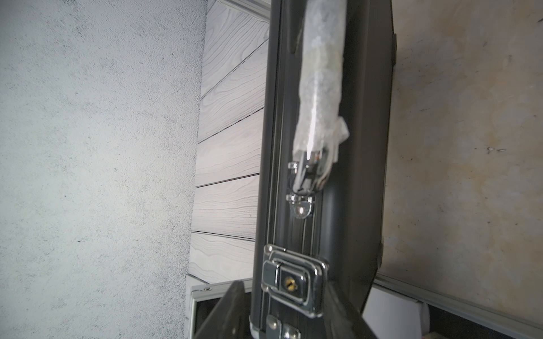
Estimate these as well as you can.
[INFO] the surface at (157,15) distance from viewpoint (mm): 504
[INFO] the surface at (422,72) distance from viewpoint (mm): 223
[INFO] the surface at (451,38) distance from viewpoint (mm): 199
